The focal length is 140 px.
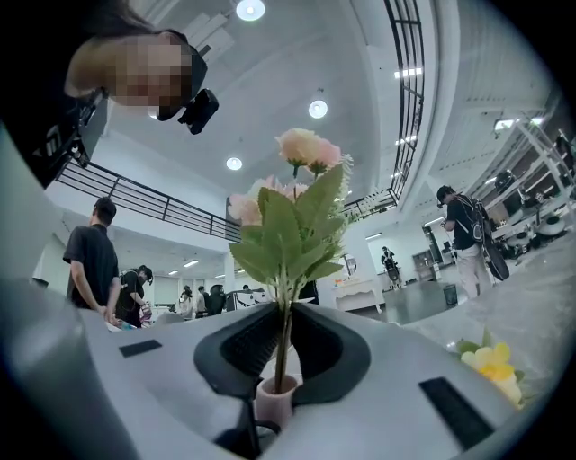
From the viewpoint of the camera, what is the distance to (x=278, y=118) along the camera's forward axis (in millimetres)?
3505

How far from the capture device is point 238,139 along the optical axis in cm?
392.9

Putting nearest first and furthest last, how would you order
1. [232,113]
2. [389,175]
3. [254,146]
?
[232,113] → [254,146] → [389,175]

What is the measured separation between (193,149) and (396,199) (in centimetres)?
743.4

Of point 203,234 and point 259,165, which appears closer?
point 203,234

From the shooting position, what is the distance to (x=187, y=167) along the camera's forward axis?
417.4 centimetres

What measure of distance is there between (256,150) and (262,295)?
16.322 ft

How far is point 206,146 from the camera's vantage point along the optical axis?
3822 mm

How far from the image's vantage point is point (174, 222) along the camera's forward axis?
3171mm

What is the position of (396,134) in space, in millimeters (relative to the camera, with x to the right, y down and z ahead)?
(4312, -4019, 3794)

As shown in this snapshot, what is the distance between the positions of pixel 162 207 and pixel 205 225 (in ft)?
4.81

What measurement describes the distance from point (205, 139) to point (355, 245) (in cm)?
567.3

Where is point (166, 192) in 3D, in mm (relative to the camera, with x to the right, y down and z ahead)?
(-3695, -1304, 3252)

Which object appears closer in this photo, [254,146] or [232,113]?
[232,113]

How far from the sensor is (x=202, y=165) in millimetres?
4355

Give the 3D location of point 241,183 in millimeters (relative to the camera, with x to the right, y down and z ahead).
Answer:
(-2076, -2320, 5728)

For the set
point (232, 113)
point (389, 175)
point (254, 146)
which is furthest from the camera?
point (389, 175)

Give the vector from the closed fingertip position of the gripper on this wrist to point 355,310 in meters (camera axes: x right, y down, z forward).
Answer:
(1.568, 1.698, 2.634)

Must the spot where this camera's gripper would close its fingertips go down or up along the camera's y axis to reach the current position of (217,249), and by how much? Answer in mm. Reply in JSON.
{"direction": "down", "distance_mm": 385}

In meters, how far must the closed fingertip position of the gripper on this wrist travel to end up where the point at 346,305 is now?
3.42

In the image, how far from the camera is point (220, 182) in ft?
17.36

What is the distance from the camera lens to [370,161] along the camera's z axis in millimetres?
5172

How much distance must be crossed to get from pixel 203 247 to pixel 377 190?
860.9cm

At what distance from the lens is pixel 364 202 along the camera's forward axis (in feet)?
15.88

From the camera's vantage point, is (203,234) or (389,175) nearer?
(203,234)

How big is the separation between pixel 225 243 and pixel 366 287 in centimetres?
418.7

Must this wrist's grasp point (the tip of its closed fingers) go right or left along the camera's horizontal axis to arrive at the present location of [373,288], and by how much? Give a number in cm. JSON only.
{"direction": "right", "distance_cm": 186.6}
